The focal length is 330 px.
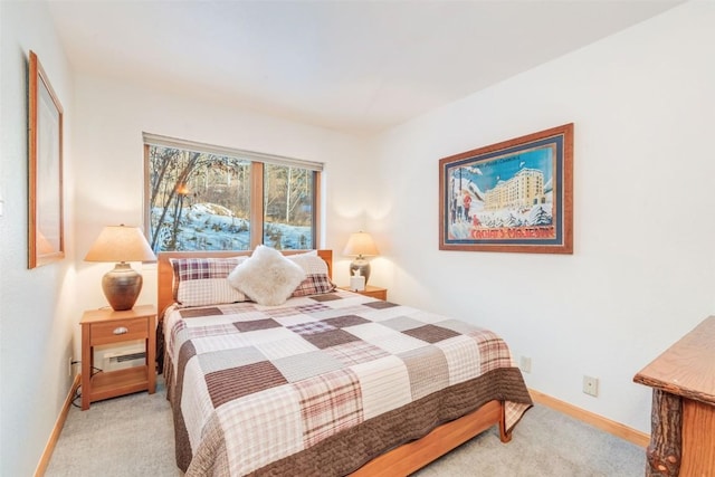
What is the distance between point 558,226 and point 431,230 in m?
1.16

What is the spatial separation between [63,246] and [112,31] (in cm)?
136

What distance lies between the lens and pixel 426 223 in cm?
326

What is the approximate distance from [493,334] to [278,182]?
8.70 ft

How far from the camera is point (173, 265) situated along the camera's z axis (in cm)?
266

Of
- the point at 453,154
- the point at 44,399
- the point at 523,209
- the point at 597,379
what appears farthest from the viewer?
the point at 453,154

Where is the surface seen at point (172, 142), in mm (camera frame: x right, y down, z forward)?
(-1655, -860, 2914)

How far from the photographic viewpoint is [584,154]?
2111 millimetres

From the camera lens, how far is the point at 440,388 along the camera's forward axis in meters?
1.55

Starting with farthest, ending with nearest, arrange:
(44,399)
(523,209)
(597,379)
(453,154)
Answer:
1. (453,154)
2. (523,209)
3. (597,379)
4. (44,399)

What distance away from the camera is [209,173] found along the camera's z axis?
3.19 meters

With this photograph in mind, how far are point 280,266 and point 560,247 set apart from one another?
2088 mm

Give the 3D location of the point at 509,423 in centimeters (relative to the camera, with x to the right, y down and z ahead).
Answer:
(86, 104, 183)

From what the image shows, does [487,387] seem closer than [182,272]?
Yes

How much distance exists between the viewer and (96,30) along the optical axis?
200 centimetres

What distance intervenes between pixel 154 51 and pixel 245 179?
135 cm

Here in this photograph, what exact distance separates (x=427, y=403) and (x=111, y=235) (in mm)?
2366

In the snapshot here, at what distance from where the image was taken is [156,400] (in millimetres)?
2279

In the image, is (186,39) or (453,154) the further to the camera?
(453,154)

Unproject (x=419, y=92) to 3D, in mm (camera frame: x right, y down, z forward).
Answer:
(533, -1257, 2797)

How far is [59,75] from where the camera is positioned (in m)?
2.05

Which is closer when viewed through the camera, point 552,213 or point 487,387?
point 487,387

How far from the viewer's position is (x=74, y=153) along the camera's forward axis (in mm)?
2469
